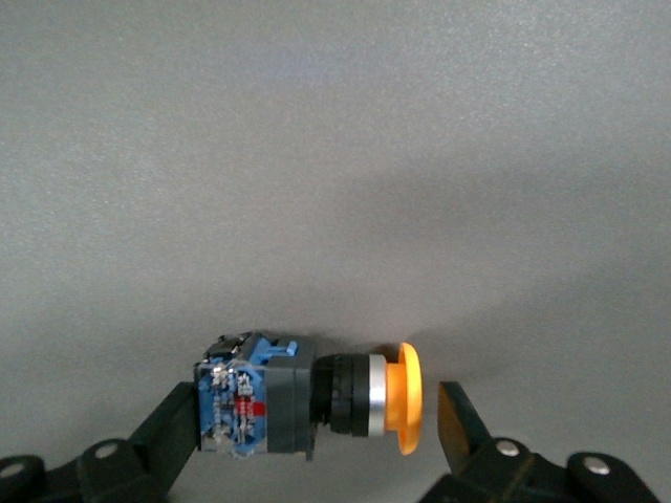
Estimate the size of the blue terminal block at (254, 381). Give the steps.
Physical size ≈ 4.0 cm
Endpoints: (253, 453), (255, 333)
Size in pixels = √((255 − 253)² + (453 − 333)²) = 120 px
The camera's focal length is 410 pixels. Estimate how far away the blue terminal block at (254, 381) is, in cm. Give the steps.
Distance = focal length × physical size / size in pixels = 410 × 4.0 / 120 = 13.7 cm
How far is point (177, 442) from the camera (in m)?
0.13
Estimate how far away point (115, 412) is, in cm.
16.3
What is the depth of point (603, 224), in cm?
16.2
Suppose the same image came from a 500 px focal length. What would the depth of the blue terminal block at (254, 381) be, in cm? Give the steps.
Distance = focal length × physical size / size in pixels = 500 × 4.0 / 120 = 16.7 cm
